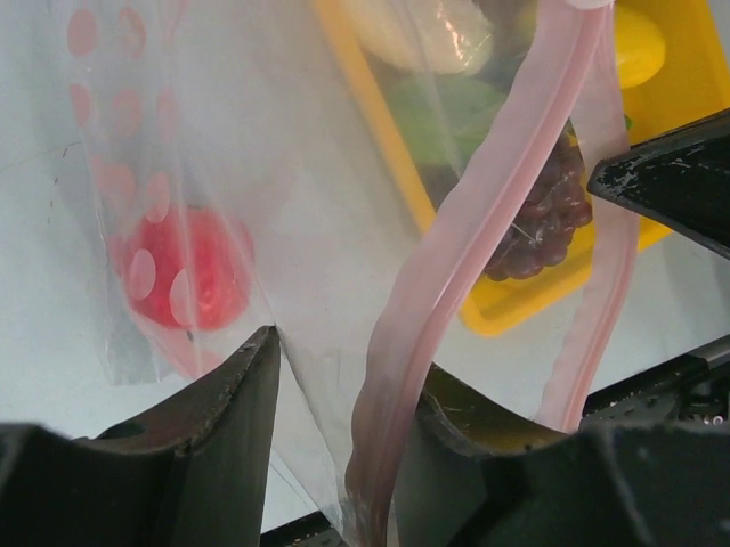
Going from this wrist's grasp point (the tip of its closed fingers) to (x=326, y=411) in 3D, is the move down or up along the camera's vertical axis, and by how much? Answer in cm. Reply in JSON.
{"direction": "down", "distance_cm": 8.5}

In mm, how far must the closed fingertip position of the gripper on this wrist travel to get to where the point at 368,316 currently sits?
218

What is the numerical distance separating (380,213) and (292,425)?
171mm

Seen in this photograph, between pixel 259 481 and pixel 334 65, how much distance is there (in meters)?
0.297

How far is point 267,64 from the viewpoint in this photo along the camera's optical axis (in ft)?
1.092

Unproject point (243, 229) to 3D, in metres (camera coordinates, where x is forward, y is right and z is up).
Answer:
(0.340, -0.086, 0.031)

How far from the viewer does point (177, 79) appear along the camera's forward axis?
0.322m

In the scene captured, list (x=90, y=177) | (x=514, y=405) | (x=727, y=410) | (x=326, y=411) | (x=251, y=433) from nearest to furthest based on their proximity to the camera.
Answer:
1. (x=251, y=433)
2. (x=90, y=177)
3. (x=326, y=411)
4. (x=514, y=405)
5. (x=727, y=410)

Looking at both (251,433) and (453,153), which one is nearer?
(251,433)

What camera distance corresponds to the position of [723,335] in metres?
0.459

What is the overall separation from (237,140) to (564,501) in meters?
0.331

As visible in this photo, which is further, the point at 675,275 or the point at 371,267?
the point at 675,275

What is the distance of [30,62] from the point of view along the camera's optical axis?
0.971 feet

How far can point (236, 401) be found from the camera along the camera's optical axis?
0.289 feet

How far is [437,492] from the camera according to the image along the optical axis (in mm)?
71

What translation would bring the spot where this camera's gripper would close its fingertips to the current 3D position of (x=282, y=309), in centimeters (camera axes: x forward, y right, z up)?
(20.4, -4.9, -0.7)

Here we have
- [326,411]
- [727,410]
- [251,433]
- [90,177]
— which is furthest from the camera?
[727,410]

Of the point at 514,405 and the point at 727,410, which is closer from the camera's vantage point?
the point at 514,405

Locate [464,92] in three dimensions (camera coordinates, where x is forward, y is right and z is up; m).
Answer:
(0.330, 0.066, 0.120)

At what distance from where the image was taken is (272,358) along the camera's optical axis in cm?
13.2

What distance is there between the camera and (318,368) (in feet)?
1.189

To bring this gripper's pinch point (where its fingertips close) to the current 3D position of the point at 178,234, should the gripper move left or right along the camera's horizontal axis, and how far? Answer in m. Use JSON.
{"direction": "left", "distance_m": 0.113}

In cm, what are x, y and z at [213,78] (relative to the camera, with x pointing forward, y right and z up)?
(32.7, -10.3, 13.3)

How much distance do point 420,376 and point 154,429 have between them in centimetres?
5.1

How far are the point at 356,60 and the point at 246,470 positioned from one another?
26.4 cm

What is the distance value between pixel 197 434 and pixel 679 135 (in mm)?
179

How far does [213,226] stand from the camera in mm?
331
